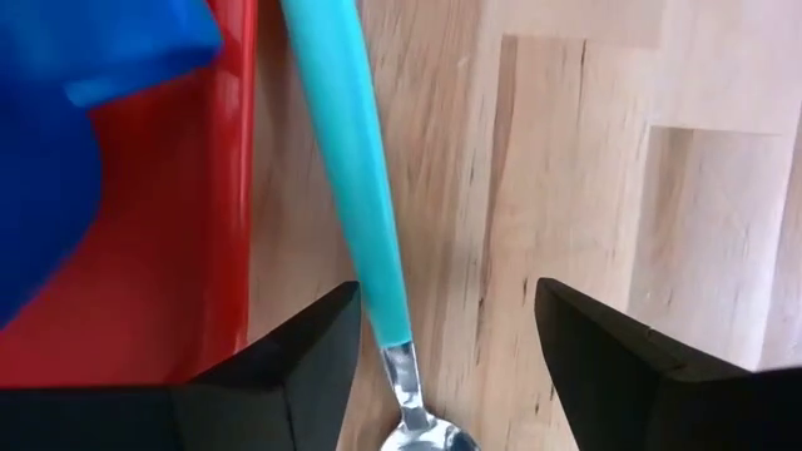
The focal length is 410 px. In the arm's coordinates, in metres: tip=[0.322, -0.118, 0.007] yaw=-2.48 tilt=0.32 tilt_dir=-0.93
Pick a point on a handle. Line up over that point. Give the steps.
Handle: pixel (327, 39)
Where the gripper would land: (441, 286)
Gap right in the image ≈ -0.030 m
Gap up in the image ≈ 0.065 m
Image right, in the arm's axes = (cos(yaw), sin(yaw)) = (cos(-2.48), sin(-2.48)) = (-0.789, -0.614)
Image up, in the arm's axes = (-sin(yaw), cos(yaw)) = (0.614, -0.789)
Move = gap right × image right + gap up × image up = -0.030 × (-0.789, -0.614) + 0.065 × (0.614, -0.789) = (0.064, -0.033) m
Goal = tip + move = (0.322, -0.118) + (0.064, -0.033) = (0.386, -0.151) m
Distance to move = √(0.064² + (-0.033)²) = 0.072 m
Lined up before moving (within 0.02 m)? 0.072 ≥ 0.02, so no
